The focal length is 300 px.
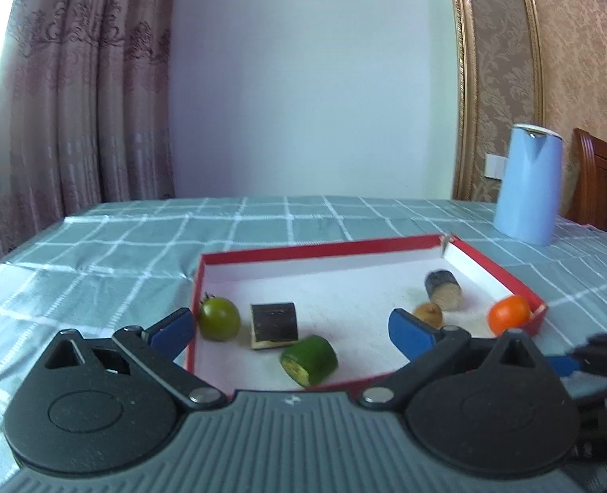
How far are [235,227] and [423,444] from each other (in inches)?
18.06

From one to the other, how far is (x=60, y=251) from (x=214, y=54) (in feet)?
3.525

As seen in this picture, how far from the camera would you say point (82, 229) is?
44.4 centimetres

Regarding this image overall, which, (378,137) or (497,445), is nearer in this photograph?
(497,445)

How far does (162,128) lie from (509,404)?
143.4 centimetres

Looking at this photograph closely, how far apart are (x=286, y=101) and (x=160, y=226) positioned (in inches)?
33.25

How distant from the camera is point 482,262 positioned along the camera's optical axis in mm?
314

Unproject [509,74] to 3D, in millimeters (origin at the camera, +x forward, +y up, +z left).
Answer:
(781, 650, -806)

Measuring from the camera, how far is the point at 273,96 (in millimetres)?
1081

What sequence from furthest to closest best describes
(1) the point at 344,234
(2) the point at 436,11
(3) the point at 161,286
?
1. (2) the point at 436,11
2. (1) the point at 344,234
3. (3) the point at 161,286

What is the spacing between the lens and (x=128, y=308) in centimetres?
25.2

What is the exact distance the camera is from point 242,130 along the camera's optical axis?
115.5 centimetres

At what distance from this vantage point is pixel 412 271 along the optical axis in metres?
0.346

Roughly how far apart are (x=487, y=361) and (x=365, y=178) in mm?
1143

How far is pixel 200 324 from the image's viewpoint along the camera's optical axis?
216 millimetres

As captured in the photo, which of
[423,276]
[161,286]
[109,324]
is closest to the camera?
[109,324]

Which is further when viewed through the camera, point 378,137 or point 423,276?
point 378,137

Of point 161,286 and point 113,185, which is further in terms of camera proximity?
point 113,185

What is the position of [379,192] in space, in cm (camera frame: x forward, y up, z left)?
(116.1, 21.9, -31.2)

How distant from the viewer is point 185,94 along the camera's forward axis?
111.6cm

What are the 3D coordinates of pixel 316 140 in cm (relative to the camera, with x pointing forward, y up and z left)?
(112.7, 42.2, -5.2)

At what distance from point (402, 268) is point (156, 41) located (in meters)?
1.379

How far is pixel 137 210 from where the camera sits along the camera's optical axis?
565 mm
